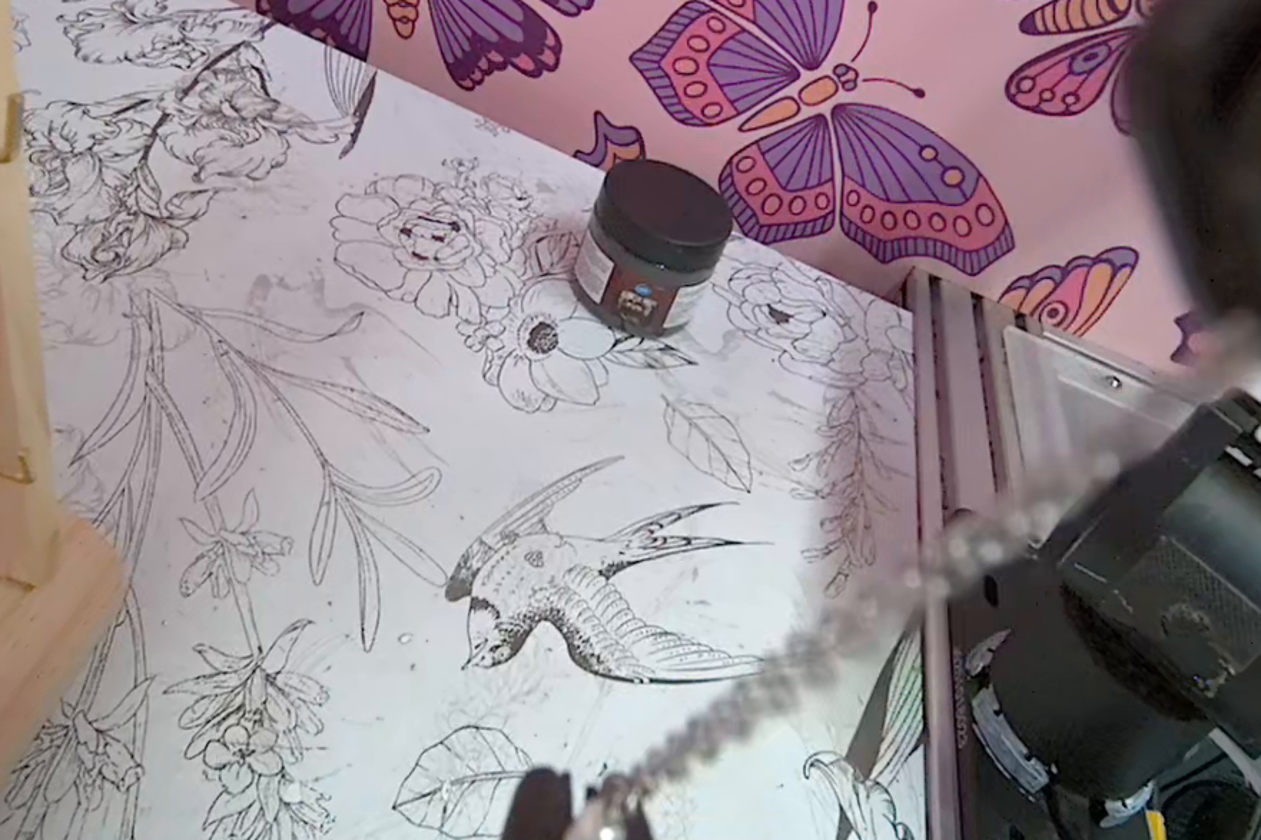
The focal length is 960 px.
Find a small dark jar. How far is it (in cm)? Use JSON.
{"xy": [660, 223], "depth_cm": 47.2}
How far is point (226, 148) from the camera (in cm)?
51.1
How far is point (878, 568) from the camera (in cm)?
42.8
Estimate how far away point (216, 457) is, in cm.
36.7
